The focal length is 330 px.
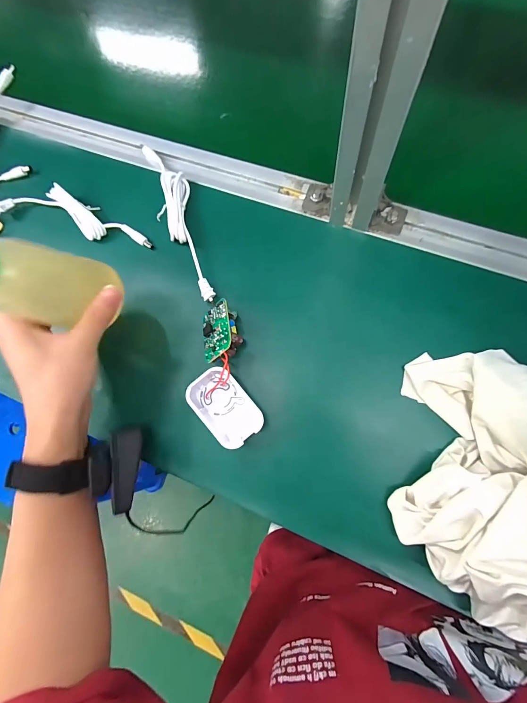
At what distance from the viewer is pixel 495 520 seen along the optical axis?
0.242m

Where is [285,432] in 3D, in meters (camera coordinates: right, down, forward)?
(0.024, 0.086, 0.350)

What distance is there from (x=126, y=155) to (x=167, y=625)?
50.44 inches

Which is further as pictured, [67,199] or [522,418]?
[67,199]

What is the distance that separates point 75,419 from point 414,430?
12.28 inches

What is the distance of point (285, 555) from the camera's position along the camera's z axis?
0.430 metres

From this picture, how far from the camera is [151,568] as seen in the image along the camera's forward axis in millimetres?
1097

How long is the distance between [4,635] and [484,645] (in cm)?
36.9

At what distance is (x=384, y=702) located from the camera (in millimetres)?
219

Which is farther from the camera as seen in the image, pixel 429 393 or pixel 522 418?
pixel 429 393

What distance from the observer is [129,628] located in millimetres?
1000

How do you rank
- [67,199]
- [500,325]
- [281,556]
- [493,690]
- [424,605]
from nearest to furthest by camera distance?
[493,690] < [424,605] < [500,325] < [67,199] < [281,556]

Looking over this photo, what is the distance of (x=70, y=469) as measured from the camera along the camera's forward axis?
0.888 ft

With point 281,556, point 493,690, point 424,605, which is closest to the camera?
point 493,690

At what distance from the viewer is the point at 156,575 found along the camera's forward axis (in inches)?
42.95

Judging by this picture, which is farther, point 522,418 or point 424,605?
point 424,605

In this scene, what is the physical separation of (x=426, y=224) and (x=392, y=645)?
382 mm

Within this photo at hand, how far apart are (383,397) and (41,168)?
485 mm

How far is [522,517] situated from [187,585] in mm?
1148

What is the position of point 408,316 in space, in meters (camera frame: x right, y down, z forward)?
(0.150, -0.036, 0.343)

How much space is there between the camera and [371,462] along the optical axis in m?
0.339

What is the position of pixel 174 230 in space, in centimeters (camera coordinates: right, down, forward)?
(-9.3, -12.6, 34.6)

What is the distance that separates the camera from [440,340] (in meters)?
0.341
